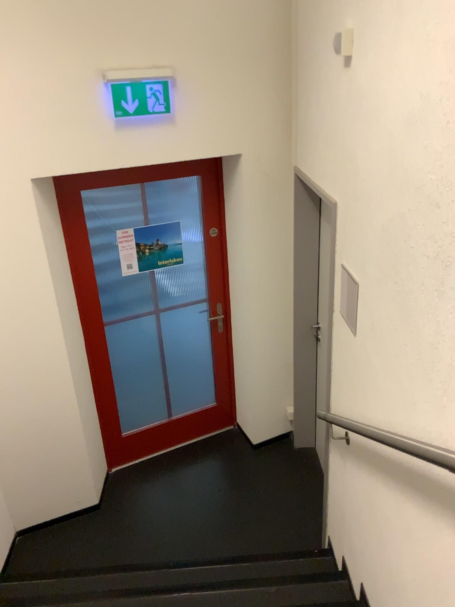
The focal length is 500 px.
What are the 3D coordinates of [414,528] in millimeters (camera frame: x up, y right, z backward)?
(-661, 537, -1432)

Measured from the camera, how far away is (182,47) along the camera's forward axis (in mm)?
2529

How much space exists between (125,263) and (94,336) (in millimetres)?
507

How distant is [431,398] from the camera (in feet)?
4.19

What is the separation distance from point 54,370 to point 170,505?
1.19 metres

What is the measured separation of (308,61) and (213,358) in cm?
213

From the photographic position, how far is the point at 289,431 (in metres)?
3.73

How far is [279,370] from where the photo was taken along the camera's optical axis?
3479mm

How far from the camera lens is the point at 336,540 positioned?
248 cm

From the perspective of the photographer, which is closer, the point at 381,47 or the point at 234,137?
the point at 381,47

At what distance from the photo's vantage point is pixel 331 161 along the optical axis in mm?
2092

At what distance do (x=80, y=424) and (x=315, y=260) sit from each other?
172cm

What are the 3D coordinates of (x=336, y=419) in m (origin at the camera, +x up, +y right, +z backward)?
(-0.48, 0.43, -1.95)

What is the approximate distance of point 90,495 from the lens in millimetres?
3209

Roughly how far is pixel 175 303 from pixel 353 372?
168 centimetres

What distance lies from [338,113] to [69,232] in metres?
1.64

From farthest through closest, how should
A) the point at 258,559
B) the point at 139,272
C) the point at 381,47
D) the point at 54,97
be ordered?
1. the point at 139,272
2. the point at 258,559
3. the point at 54,97
4. the point at 381,47

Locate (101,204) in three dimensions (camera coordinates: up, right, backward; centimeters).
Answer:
(54, -73, -295)

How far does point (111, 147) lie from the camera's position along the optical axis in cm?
254

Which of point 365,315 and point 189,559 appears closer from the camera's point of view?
point 365,315

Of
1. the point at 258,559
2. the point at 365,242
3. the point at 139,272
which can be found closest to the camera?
the point at 365,242

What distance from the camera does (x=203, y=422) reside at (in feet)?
12.7
